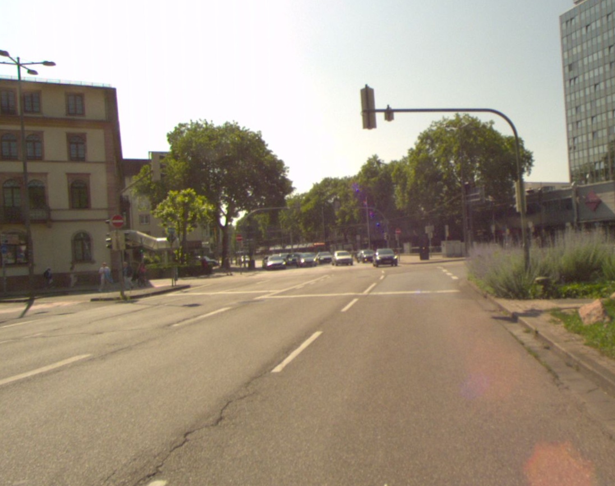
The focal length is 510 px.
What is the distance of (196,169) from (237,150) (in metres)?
5.33

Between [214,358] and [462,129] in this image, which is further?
[462,129]

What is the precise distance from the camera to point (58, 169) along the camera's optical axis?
43.6 metres

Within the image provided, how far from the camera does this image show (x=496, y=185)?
237ft

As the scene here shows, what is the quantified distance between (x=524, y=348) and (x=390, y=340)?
7.62 feet

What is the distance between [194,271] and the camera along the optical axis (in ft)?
156

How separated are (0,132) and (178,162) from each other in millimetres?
24117

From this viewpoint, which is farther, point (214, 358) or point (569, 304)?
point (569, 304)

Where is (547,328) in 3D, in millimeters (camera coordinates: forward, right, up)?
(8198, 4175, -1465)

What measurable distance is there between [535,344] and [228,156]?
59419 millimetres

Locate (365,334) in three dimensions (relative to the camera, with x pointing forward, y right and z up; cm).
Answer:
(964, 118, -174)

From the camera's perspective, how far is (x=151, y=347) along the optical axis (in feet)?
32.5

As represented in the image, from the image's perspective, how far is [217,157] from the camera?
69.7 meters

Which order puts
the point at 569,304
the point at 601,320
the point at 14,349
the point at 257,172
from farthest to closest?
the point at 257,172
the point at 14,349
the point at 569,304
the point at 601,320

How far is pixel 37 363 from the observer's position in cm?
934

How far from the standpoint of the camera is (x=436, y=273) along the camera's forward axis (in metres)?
25.9

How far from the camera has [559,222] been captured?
72250mm

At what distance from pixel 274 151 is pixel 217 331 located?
63.0 metres

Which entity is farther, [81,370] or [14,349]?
[14,349]

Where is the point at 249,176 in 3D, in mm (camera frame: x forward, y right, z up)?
(65599, -6314, 8191)

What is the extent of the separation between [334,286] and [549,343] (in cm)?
1485

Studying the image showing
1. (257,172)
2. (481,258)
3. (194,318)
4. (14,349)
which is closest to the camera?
(14,349)

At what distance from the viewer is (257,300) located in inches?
697
